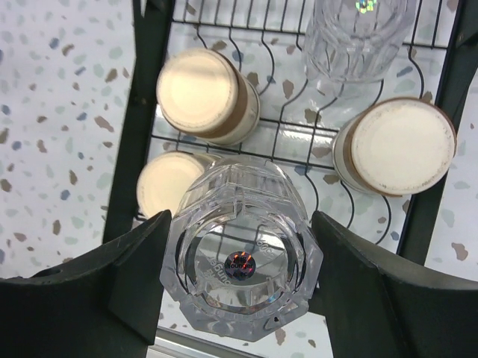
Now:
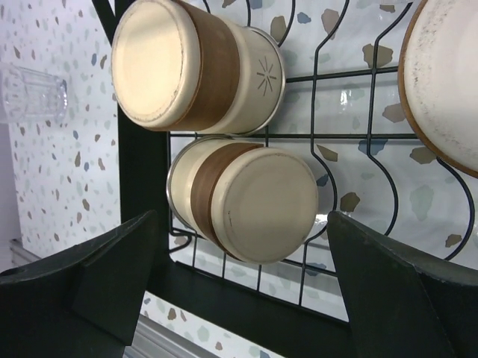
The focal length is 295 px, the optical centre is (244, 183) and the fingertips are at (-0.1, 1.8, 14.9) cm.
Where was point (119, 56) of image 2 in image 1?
[172, 79]
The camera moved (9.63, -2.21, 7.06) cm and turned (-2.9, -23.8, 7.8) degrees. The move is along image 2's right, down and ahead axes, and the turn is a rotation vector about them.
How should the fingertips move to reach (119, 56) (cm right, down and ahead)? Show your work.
Same point in image 1: (172, 79)
Lens distortion: small
With the camera's turn undone = (172, 79) rotated by (2.9, 23.8, -7.8) degrees = (281, 67)
Shift in x = 281 - 119 = 162 px
Pixels from centre = 281 - 244 = 37 px
Depth = (focal length * move right - pixels from centre * move ahead) / shift = (295 * 9.63 - 37 * 7.06) / 162 = (2840.85 - 261.22) / 162 = 2579.63 / 162 = 15.9 cm
Right of the camera ~ -6.8 cm
Down from the camera ~ -7.0 cm
From the fingertips = (right, down, depth) - fingertips = (-6.8, -7.0, 15.9) - (-0.1, 1.8, 14.9) = (-6.7, -8.8, 1.0) cm
Between the fingers? no
